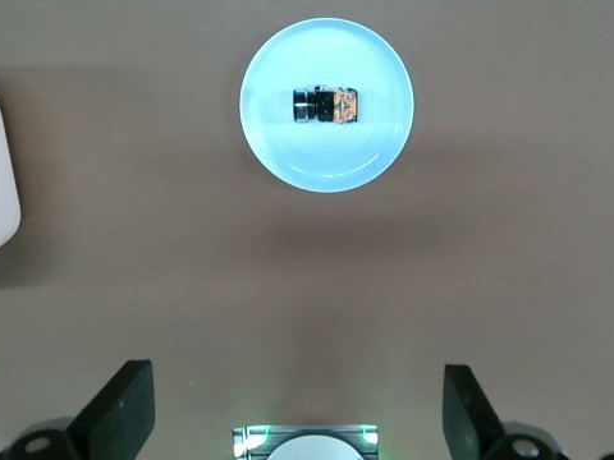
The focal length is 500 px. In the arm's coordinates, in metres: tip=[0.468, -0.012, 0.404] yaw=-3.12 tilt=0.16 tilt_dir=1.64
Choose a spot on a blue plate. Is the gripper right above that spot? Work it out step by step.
Blue plate: pixel (320, 156)
Where the gripper would land: (319, 152)
Error right in the picture: about 0.001 m
Error up in the picture: about -0.005 m
Picture right, in the arm's axes = (cos(yaw), sin(yaw)) = (cos(-3.12), sin(-3.12)) = (-1.000, -0.022)
Picture up, in the arm's axes = (-sin(yaw), cos(yaw)) = (0.022, -1.000)
Move = error right * picture right + error up * picture up = 0.001 * (-1.000, -0.022) + (-0.005) * (0.022, -1.000) = (-0.001, 0.005) m
Goal = tip + move = (0.468, -0.012) + (-0.001, 0.005) = (0.467, -0.007) m
Length of the move = sqrt((-0.001)^2 + 0.005^2) = 0.005 m
Lined up (within 0.02 m)? 0.005 < 0.02, so yes
